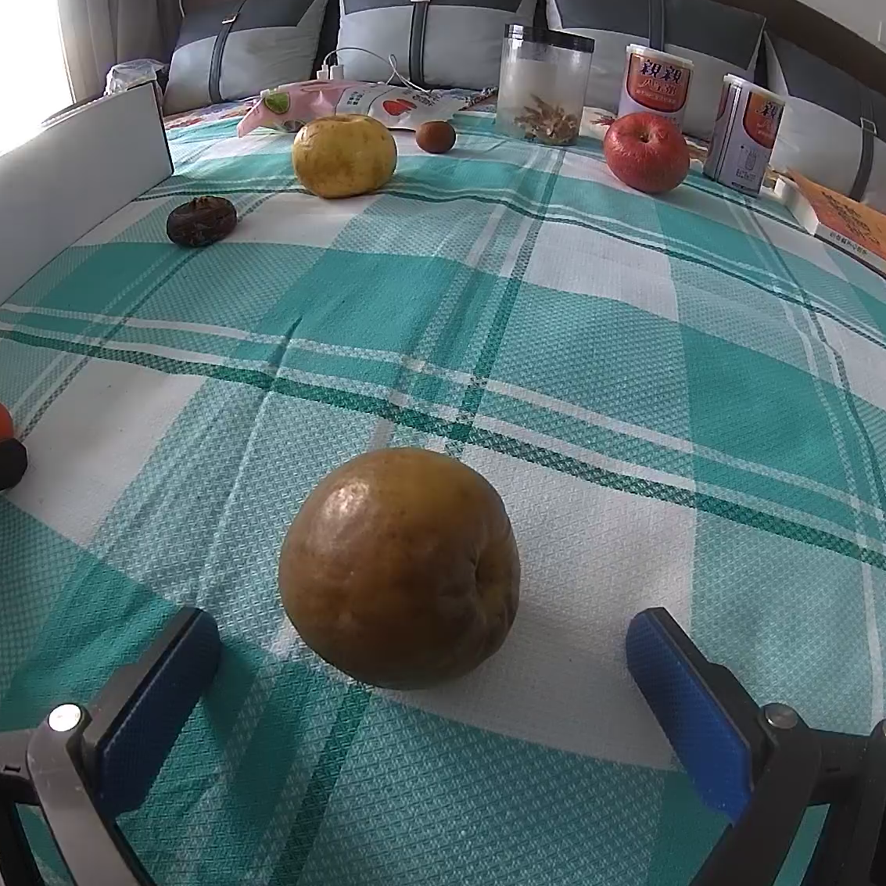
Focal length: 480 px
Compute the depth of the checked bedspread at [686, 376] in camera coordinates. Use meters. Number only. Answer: 0.160
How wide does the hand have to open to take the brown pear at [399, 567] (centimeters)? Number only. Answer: 4.4
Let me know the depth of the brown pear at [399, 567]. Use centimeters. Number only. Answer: 7.3
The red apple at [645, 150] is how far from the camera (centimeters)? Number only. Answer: 25.4
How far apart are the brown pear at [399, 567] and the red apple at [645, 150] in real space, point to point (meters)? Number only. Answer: 0.342
